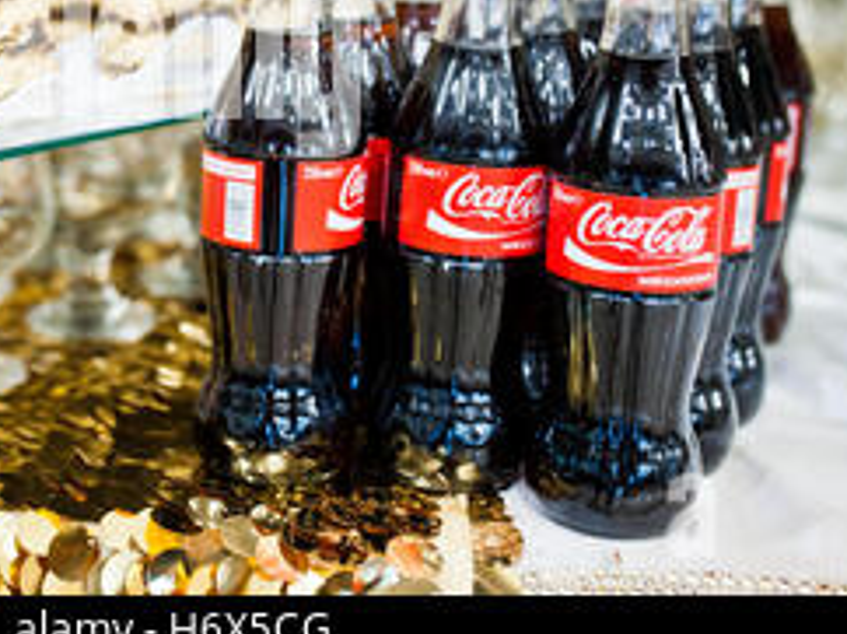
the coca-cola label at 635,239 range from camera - 610 mm.
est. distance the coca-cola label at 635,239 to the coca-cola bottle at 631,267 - 10 mm.
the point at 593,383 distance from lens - 636 mm.
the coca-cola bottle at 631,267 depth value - 613 mm.
